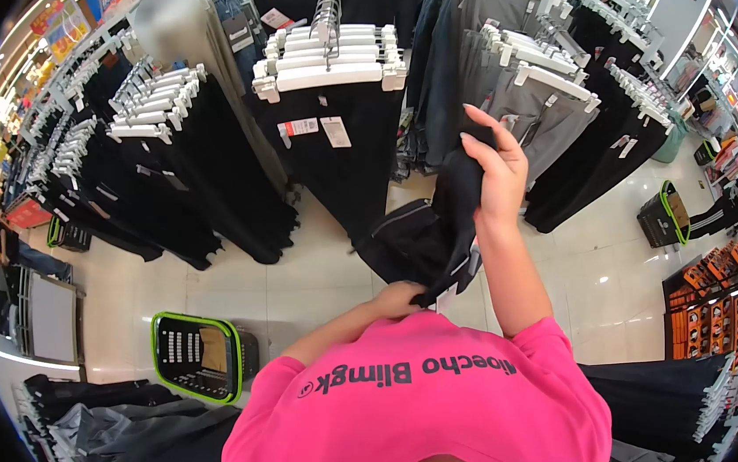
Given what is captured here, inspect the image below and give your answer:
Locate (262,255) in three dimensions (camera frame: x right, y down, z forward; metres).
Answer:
(-0.560, 0.129, 1.352)

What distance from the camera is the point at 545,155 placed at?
726 mm

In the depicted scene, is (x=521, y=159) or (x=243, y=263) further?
(x=243, y=263)

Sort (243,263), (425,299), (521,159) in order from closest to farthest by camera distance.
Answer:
1. (521,159)
2. (425,299)
3. (243,263)

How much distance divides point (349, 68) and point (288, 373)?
0.511 metres

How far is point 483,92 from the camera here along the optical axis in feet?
2.015

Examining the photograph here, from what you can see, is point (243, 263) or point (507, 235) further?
point (243, 263)

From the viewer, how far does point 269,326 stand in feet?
4.746

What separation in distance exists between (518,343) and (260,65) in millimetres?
658

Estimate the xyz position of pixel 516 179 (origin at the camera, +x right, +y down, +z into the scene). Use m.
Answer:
(0.148, -0.051, 0.240)

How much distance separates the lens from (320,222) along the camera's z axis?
1.646m

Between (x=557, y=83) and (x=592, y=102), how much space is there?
0.491 feet

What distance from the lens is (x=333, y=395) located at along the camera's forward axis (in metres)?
0.229

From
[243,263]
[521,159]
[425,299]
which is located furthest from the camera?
[243,263]

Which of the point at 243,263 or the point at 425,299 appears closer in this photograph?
the point at 425,299

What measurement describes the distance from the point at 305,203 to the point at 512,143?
5.091ft

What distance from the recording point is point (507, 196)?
241 mm

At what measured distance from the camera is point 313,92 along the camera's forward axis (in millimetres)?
491

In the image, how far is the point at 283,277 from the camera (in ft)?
4.896

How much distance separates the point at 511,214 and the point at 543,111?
52.9 centimetres

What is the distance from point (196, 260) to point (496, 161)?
1.829 m

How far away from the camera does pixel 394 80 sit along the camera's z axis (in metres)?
0.466

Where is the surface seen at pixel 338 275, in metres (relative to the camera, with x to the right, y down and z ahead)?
(-0.178, 0.253, 1.547)
